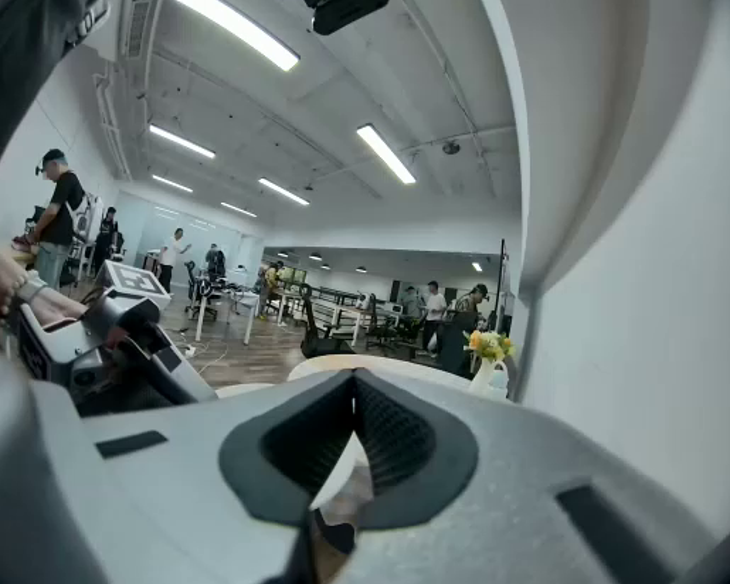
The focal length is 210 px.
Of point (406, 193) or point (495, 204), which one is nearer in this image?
point (495, 204)

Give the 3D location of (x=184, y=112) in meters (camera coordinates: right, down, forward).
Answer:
(-3.127, -3.010, 2.159)

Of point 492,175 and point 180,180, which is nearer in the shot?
point 492,175

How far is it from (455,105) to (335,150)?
6.666 feet

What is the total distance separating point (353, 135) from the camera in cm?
249.8

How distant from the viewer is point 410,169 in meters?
2.43

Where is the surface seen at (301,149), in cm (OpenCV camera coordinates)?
(-113.2, -252.8, 318.9)

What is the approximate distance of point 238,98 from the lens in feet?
6.54

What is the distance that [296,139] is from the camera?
290.7 centimetres

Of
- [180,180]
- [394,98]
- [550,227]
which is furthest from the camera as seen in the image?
[180,180]

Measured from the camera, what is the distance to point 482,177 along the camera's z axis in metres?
2.59

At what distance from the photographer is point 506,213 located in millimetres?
2763

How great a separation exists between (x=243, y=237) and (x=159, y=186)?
2.79 metres

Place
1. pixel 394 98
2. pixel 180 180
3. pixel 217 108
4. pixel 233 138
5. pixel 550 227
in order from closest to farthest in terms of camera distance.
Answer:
pixel 550 227, pixel 394 98, pixel 217 108, pixel 233 138, pixel 180 180

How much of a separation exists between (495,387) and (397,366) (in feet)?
1.95

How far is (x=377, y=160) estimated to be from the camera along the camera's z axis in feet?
9.68

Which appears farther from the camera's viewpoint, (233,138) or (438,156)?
(233,138)

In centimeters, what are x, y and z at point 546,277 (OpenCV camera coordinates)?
(117.4, -6.1, 115.6)

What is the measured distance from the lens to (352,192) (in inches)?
167.02

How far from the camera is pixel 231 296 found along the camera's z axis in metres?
2.58

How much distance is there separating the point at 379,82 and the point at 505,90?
1.19 metres

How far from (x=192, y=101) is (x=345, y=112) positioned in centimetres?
263.4

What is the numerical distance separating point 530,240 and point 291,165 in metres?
4.42
